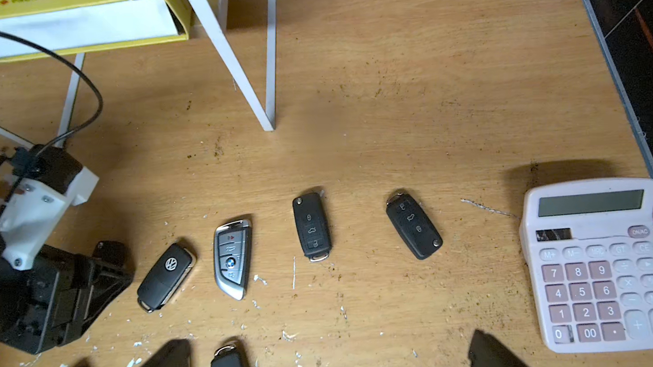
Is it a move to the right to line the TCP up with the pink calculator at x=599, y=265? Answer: Yes
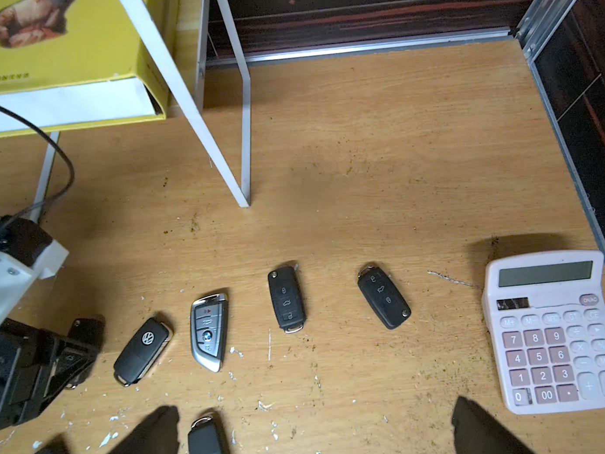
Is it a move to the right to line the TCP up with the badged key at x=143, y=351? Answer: No
